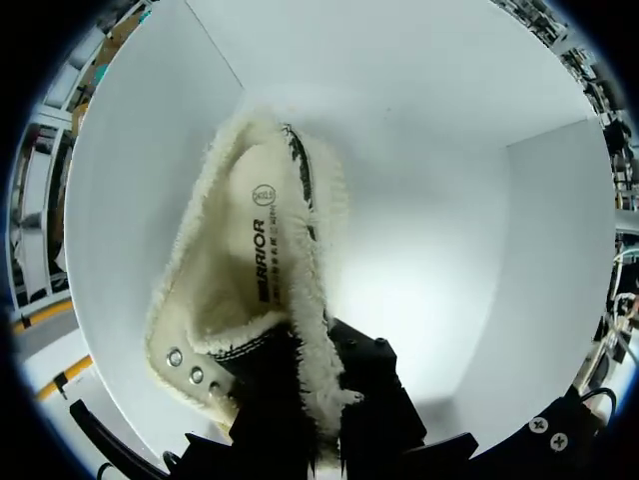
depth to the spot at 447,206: 7 in
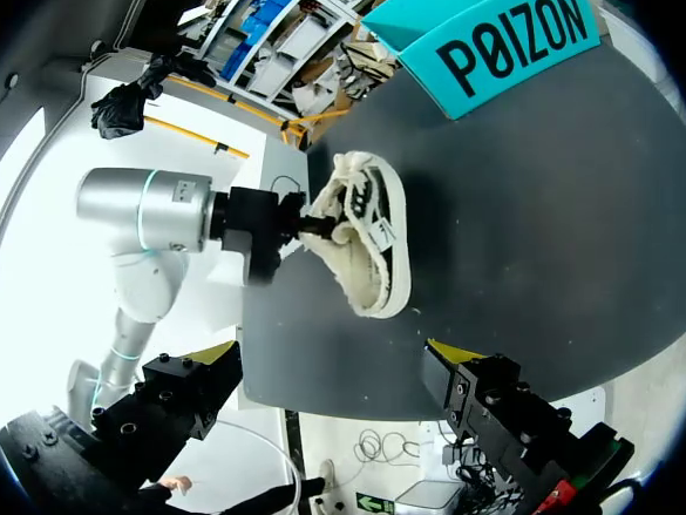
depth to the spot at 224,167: 70 in
